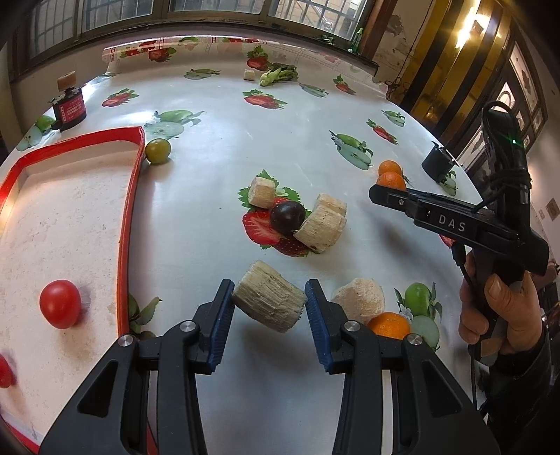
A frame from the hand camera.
Q1. Please report the distance between the lens and the beige cylindrical chunk at pixel 267,308.
A. 15 centimeters
B. 22 centimeters
C. 10 centimeters
A1. C.

Q2. The red tray at pixel 128,223 from the green fruit at pixel 158,151, distance?
A. 9 centimeters
B. 13 centimeters
C. 6 centimeters
A2. A.

Q3. From where the camera stands, is the red tray at pixel 128,223 or the green fruit at pixel 158,151 closer?
A. the red tray
B. the green fruit
A3. A.

Q4. Tell me the distance between the camera and the dark plum at pixel 287,216.
A. 6 centimeters
B. 28 centimeters
C. 10 centimeters
D. 16 centimeters
A4. D.

Q5. Kindly provide the distance between the dark plum at pixel 287,216 and pixel 386,296.
A. 23 centimeters
B. 95 centimeters
C. 11 centimeters
D. 47 centimeters
A5. C.

Q6. Of pixel 386,296 and pixel 105,309, which sits deeper in the scene?
A. pixel 105,309
B. pixel 386,296
A6. B.

Q7. What's the z-distance of pixel 358,134 from the camera?
A. 72 centimeters
B. 34 centimeters
C. 23 centimeters
D. 49 centimeters
A7. B.

